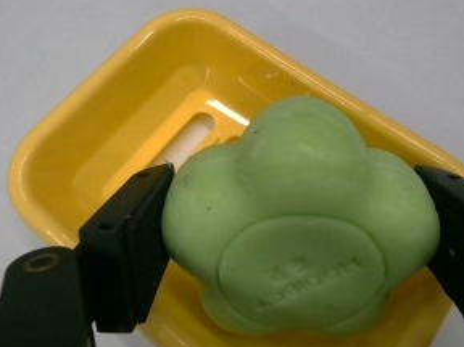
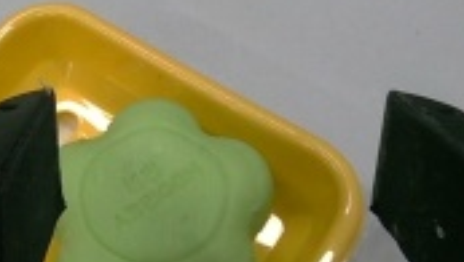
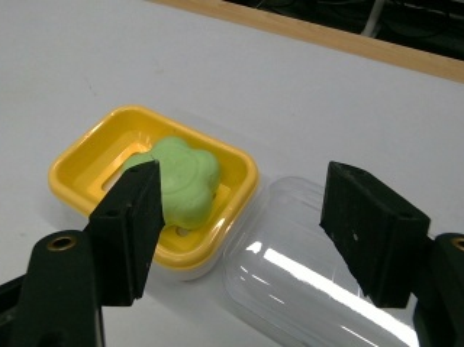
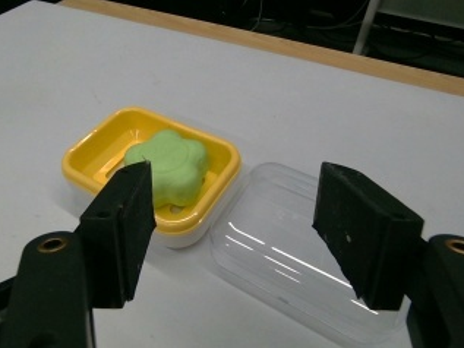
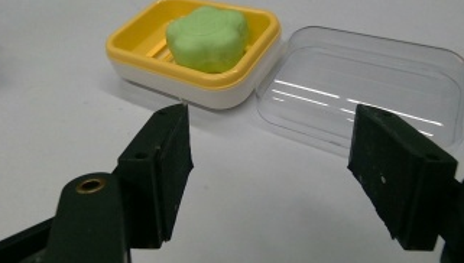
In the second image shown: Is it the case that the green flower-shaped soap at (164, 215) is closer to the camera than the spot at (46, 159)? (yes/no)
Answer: no
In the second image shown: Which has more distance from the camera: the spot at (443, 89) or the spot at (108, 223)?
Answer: the spot at (443, 89)
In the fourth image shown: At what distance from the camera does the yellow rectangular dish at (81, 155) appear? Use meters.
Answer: ~0.257 m
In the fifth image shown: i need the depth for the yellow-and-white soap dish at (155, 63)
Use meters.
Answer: ~0.230 m
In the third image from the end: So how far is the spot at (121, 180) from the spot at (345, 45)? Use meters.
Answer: ~0.360 m
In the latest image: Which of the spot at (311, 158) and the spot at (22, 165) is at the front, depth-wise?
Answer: the spot at (311, 158)
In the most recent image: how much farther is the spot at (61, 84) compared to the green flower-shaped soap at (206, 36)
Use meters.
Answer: ~0.068 m
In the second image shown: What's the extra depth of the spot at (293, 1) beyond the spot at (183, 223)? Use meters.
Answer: ~0.102 m
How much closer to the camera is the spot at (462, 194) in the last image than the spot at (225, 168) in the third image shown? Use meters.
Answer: 0.161 m
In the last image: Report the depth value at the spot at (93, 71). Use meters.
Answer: ~0.296 m
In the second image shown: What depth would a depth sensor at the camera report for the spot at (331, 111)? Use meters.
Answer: ~0.222 m
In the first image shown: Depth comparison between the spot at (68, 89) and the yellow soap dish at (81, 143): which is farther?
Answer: the spot at (68, 89)
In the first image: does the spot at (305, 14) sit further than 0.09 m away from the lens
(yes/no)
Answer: yes
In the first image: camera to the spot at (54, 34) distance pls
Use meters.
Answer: ~0.177 m
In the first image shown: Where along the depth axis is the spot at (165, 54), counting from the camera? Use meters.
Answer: ~0.132 m
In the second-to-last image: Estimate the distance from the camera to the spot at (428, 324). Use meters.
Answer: ~0.068 m
